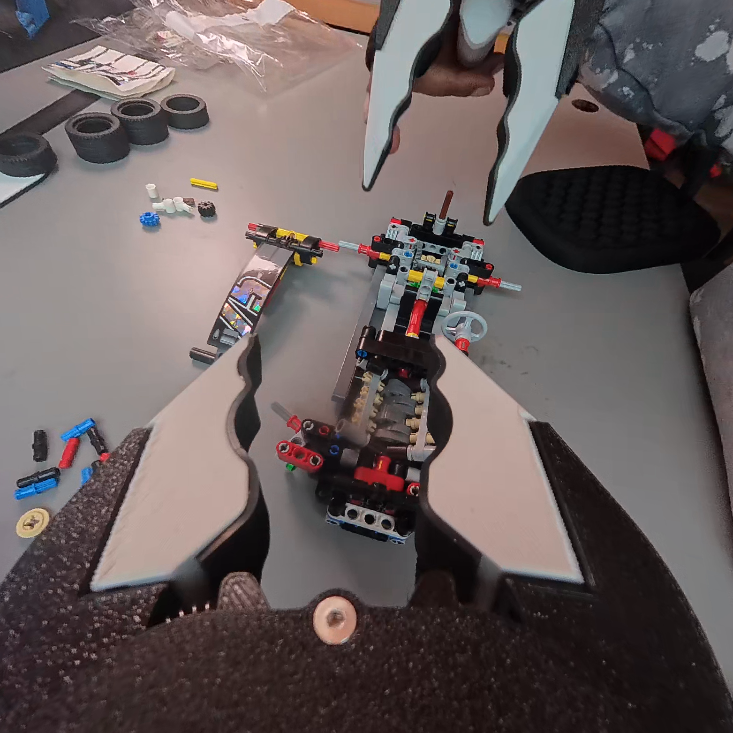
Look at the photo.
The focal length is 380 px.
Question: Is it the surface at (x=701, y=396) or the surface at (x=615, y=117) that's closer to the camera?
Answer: The surface at (x=701, y=396).

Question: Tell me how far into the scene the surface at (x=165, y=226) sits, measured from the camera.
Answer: 29.2 cm.

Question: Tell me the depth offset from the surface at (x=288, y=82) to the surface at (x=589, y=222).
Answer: -12.7 cm.

